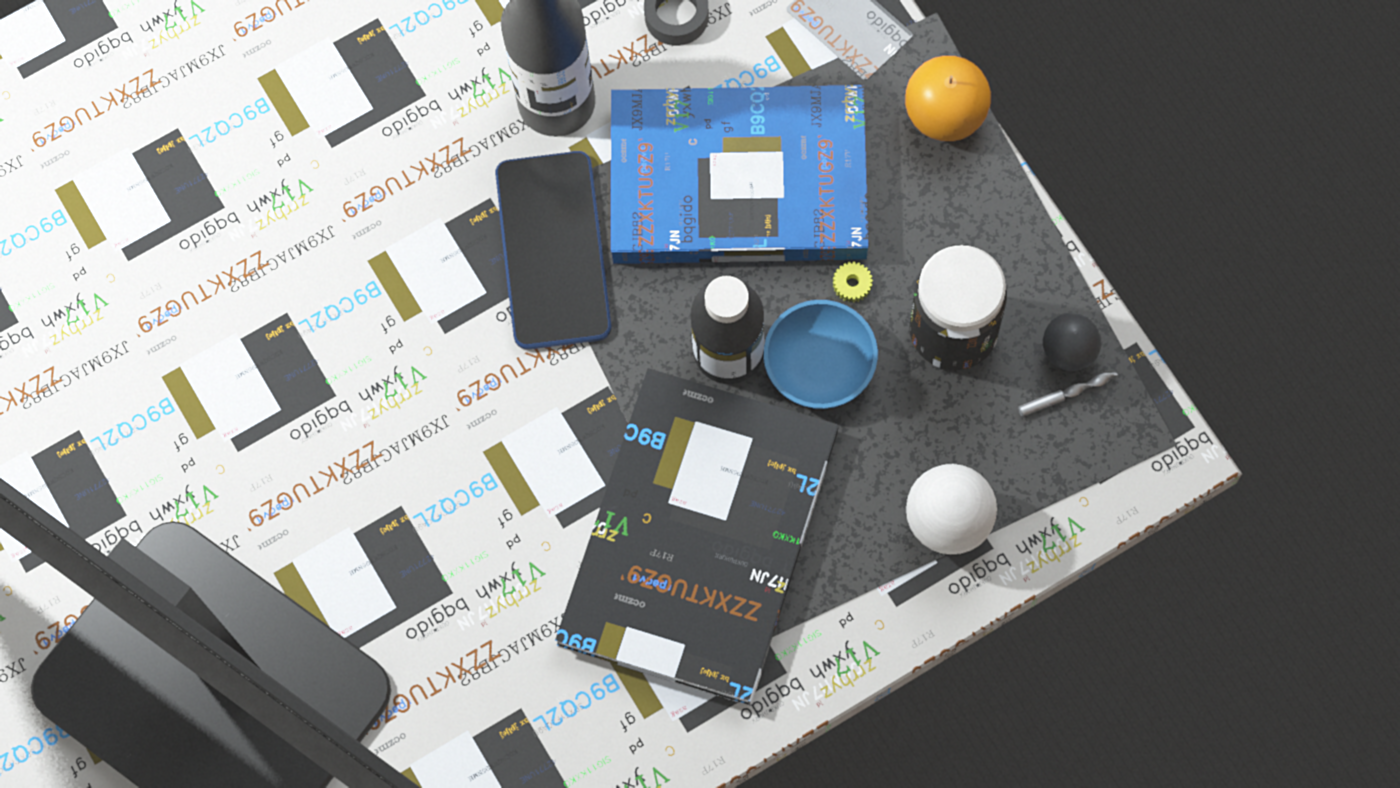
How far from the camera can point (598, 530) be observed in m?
1.98

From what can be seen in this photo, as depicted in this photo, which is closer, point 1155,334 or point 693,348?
point 693,348

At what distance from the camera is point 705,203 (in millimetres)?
2040

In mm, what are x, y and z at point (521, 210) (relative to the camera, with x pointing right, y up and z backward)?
(-134, 138, -2061)

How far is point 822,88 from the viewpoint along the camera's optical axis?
2.07 meters

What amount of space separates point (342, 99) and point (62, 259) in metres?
0.24

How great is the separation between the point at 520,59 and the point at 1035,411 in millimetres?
453

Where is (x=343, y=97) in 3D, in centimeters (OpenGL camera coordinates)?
(-27.3, 22.7, -210.2)

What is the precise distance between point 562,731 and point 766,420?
0.27m

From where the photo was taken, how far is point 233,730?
6.387 feet

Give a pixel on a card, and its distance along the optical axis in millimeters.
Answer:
(853,31), 2107 millimeters

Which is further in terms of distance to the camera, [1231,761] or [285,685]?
[1231,761]

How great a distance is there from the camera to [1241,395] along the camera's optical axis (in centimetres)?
287.6

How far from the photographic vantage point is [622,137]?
2.06m

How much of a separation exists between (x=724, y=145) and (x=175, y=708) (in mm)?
575

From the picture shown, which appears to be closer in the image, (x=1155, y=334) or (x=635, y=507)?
(x=635, y=507)

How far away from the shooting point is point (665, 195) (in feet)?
6.70

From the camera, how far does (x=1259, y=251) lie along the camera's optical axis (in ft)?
9.59
